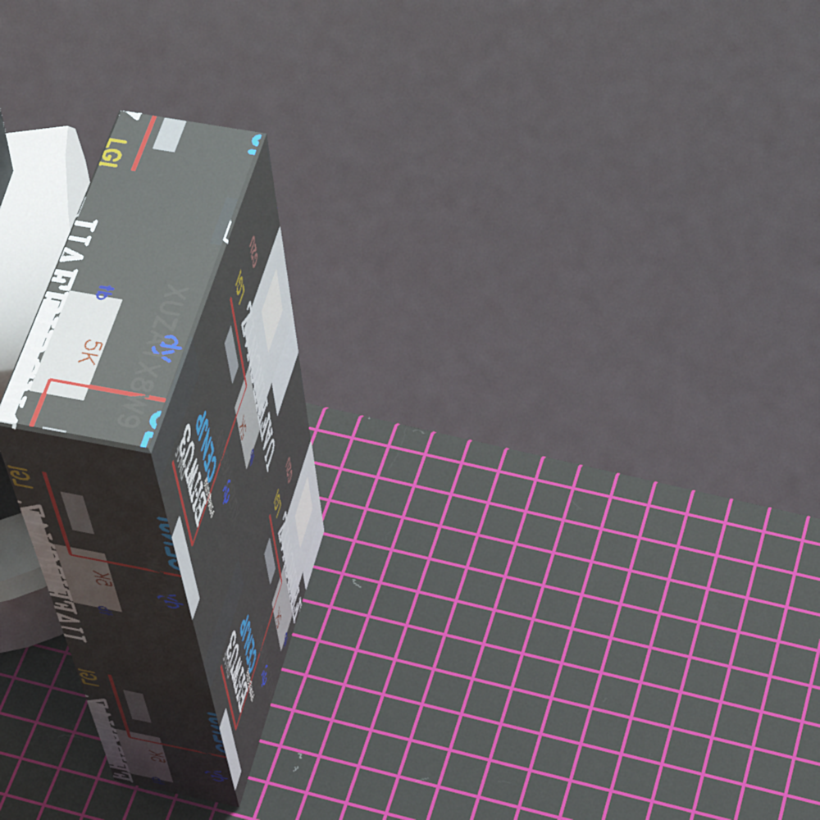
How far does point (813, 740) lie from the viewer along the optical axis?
2.090 feet

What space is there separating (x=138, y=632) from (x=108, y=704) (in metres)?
0.05

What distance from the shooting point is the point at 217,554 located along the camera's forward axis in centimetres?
55.9

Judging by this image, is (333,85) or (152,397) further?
(333,85)

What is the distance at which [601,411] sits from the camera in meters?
1.23

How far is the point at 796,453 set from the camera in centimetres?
121.0

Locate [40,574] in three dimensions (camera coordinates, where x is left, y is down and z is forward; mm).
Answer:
(101, 45, 638)

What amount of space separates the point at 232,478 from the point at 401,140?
554mm

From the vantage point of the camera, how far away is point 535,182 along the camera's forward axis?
1091 mm

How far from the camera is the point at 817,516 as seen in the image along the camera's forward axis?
125.2cm

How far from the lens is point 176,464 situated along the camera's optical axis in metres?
0.51

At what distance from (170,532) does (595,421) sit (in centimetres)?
74.2

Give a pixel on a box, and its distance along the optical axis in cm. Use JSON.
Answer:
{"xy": [170, 452], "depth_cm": 50.2}

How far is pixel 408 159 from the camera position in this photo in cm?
110.5

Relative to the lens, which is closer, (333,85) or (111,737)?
(111,737)

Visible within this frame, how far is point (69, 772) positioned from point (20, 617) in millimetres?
44

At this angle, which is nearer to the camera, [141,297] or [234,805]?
[141,297]

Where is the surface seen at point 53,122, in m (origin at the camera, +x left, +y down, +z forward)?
(0.177, -0.143, 1.164)
